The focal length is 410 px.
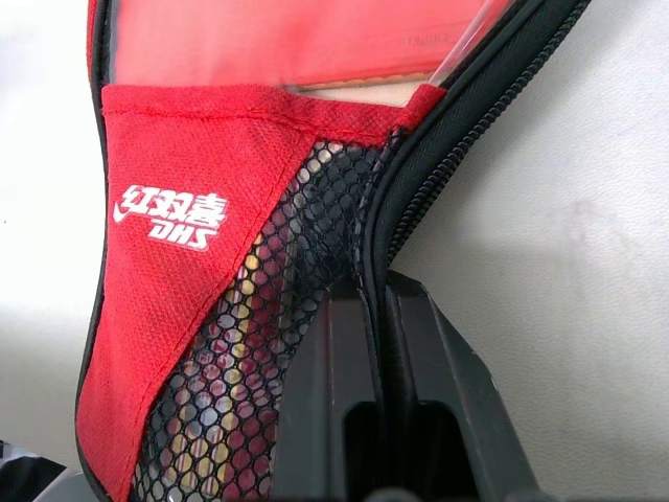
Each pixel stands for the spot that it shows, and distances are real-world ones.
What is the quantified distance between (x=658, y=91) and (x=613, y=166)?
0.063 feet

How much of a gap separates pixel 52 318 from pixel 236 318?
0.339 feet

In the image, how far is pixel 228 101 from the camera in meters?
0.114

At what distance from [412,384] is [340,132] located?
6.6 cm

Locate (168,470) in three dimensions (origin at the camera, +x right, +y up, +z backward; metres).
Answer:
(-0.038, -0.052, -0.097)

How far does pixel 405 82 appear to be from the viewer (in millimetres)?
109

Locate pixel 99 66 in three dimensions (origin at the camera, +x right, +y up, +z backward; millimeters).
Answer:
(-92, 75, -164)

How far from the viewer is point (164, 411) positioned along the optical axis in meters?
0.102

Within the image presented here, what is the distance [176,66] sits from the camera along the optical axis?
5.84 inches

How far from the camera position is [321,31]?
0.121 metres

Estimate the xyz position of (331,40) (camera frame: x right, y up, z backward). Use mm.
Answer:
(1, 62, -119)

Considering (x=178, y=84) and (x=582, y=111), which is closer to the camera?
(x=582, y=111)

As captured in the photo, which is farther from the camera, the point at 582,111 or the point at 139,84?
the point at 139,84

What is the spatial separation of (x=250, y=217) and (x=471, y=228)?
0.056 m

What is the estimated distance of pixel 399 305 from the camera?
2.87 inches

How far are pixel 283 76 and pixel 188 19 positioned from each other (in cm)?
5.6

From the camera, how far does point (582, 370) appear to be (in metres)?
0.089

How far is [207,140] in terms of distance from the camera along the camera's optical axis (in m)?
0.115

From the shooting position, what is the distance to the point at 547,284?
95 millimetres

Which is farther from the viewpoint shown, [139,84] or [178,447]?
[139,84]

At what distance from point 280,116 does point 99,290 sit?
9.4 cm
